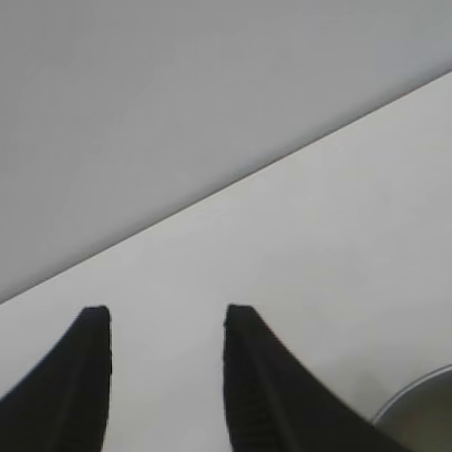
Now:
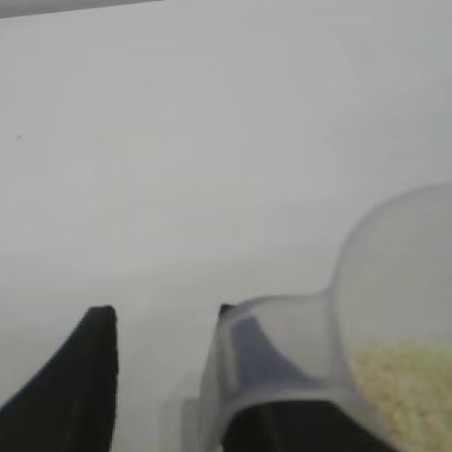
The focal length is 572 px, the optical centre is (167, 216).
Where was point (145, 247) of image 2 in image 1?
out of view
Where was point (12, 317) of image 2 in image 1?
out of view
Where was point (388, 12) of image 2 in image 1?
[149, 276]
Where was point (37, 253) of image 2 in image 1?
out of view
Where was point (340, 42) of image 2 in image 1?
[117, 323]
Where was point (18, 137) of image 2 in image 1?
out of view
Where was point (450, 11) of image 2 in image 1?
[191, 261]
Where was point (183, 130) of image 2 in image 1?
out of view
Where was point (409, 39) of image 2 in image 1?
[164, 304]
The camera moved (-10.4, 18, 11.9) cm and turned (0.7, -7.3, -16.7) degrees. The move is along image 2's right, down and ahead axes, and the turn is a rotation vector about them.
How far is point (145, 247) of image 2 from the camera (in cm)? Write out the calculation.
Match in image 1: out of view, so can't triangulate
Depth by eye ≈ 21.9 cm
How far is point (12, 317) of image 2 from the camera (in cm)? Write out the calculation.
Match in image 1: out of view, so can't triangulate
Depth by eye ≈ 19.7 cm
